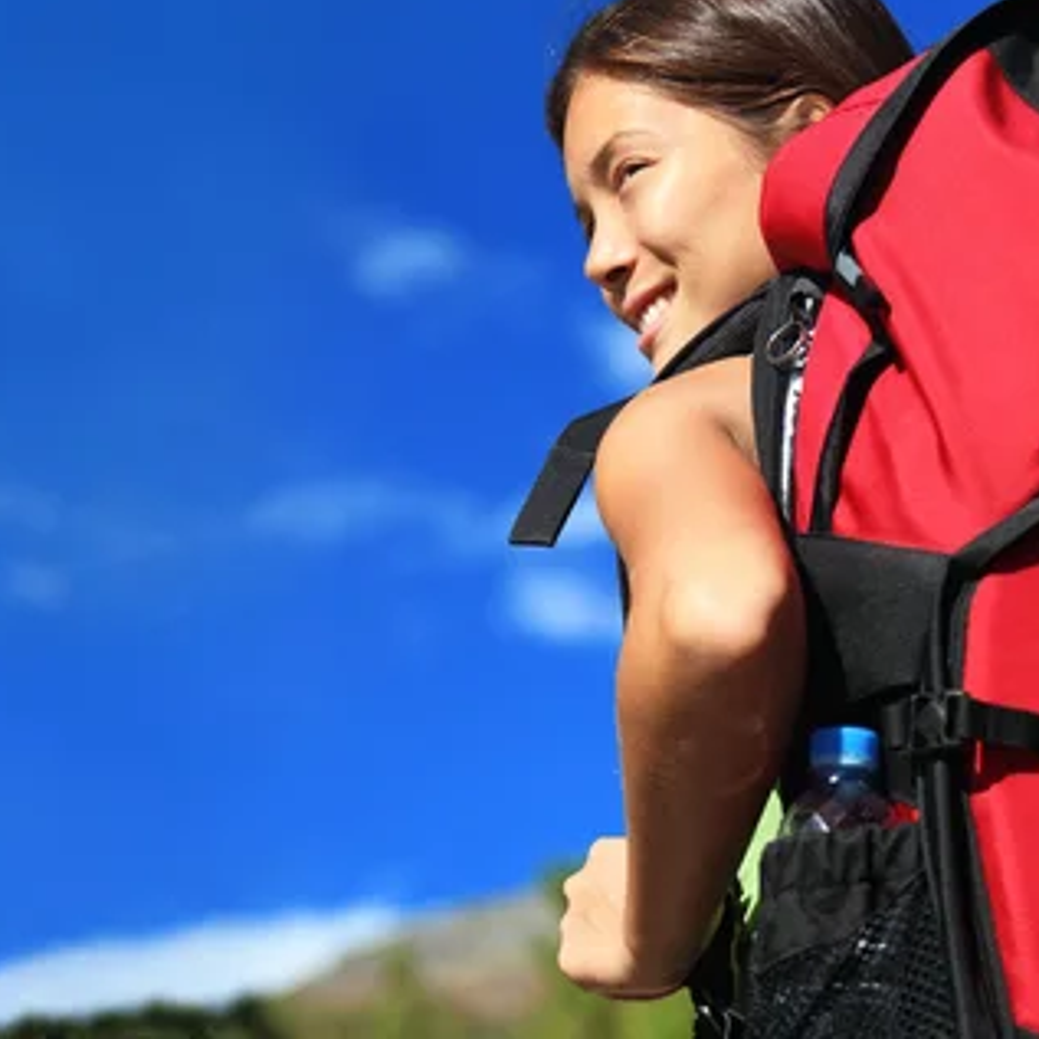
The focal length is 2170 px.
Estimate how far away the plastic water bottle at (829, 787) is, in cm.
221.5
